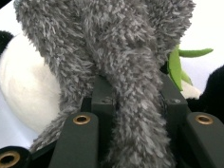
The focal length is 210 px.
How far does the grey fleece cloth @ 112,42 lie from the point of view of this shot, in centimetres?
8.8

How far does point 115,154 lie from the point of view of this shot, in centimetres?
7.6

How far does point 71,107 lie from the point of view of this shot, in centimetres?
10.2

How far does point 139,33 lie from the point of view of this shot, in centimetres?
8.7

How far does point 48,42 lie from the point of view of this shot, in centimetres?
9.7

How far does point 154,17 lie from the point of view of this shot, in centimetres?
11.3

